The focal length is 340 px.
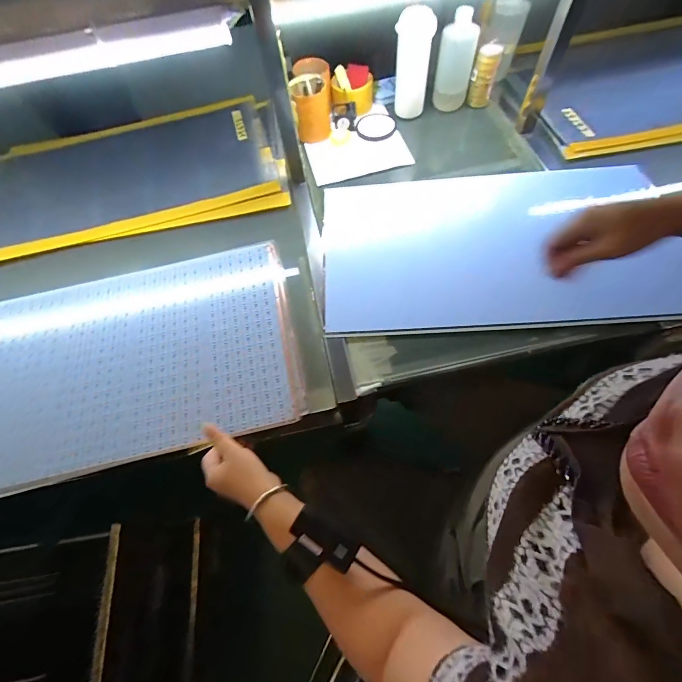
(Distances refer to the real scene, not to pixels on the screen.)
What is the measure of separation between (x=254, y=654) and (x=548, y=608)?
0.700 m

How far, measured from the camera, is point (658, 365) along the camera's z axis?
0.262m

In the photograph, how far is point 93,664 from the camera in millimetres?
515

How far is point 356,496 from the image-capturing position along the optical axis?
0.603m

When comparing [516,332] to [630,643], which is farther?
[516,332]

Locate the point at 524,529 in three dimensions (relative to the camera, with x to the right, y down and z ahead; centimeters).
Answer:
(12.5, 12.8, 23.1)

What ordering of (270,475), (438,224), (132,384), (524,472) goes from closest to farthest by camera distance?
(524,472), (270,475), (132,384), (438,224)

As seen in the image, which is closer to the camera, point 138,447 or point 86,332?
point 138,447

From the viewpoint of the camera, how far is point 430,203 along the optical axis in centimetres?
75.8

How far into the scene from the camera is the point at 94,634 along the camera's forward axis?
0.535m

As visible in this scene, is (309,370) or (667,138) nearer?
(309,370)

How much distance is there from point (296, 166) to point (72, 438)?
1.998 feet

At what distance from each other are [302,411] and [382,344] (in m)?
0.162

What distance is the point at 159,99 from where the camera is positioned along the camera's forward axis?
3.491 ft

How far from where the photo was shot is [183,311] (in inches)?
22.88

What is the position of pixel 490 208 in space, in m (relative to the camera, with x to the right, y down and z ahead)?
(0.340, -0.303, 0.771)

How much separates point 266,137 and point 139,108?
2.145ft

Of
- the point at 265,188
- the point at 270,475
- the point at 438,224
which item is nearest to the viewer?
the point at 270,475

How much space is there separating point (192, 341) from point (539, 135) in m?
0.844

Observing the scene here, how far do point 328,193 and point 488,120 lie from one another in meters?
0.437

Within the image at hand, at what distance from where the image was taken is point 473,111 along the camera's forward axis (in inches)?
31.98

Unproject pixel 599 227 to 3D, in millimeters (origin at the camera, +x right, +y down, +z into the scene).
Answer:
(282, -124, 368)

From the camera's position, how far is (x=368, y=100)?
811 mm
